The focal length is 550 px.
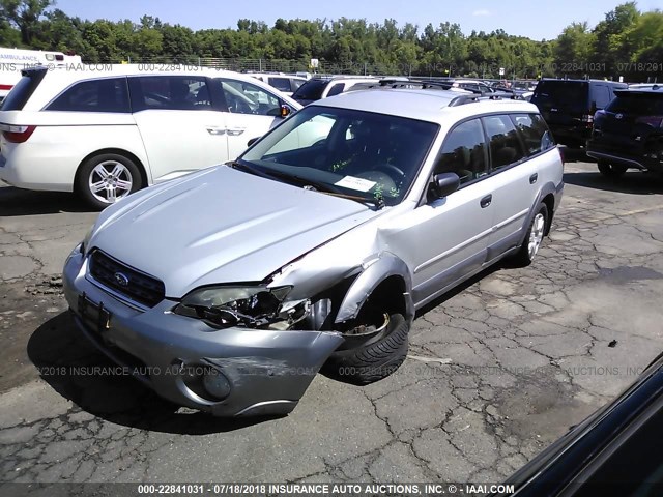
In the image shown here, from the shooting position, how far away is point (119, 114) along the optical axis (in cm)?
675

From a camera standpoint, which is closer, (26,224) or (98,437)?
(98,437)

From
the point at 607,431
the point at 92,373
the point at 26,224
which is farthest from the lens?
the point at 26,224

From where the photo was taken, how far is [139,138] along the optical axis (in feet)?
22.4

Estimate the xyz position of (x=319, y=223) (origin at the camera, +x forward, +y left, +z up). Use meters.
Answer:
(3.26, 0.07, 0.15)

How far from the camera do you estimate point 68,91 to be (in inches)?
256

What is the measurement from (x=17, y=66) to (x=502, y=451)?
21200 mm

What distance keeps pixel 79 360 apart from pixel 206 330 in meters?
1.36

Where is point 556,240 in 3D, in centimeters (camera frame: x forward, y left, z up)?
(685, -279, 10)

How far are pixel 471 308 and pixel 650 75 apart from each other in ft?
216

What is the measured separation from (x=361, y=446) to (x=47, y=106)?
5565 mm

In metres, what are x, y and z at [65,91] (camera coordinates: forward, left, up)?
(6.49, 3.11, 1.84)

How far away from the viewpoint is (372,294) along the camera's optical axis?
3.37m

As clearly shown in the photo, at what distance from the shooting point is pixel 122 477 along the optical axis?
2.61m

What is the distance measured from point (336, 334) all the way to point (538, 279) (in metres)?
3.29

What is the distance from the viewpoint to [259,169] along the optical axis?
420 cm

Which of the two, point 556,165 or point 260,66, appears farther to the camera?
point 260,66

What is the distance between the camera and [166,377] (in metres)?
2.72

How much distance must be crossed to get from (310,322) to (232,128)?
201 inches

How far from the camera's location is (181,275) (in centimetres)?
280

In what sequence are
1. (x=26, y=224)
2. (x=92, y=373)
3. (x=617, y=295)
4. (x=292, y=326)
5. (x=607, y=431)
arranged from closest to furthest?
(x=607, y=431)
(x=292, y=326)
(x=92, y=373)
(x=617, y=295)
(x=26, y=224)

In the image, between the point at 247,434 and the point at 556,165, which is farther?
the point at 556,165

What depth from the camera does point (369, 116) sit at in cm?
432
